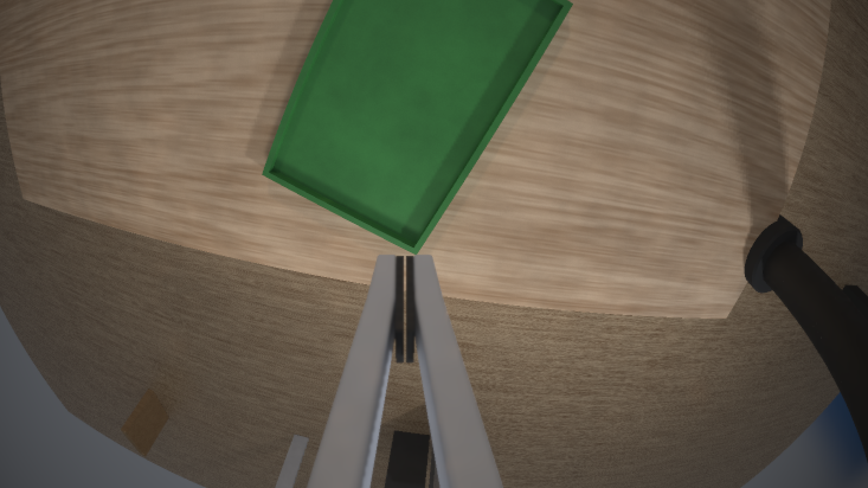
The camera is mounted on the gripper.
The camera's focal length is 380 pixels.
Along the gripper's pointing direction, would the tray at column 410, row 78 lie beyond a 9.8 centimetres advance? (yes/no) Yes.
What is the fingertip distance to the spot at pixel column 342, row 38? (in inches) 8.5 inches.
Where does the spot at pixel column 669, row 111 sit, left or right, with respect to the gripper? Right.
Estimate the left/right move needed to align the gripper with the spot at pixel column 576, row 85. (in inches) Right 5.2 inches.
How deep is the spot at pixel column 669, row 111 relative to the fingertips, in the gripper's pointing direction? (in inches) 6.8 inches.
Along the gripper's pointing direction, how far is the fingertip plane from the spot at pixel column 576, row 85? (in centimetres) 18.5 centimetres.
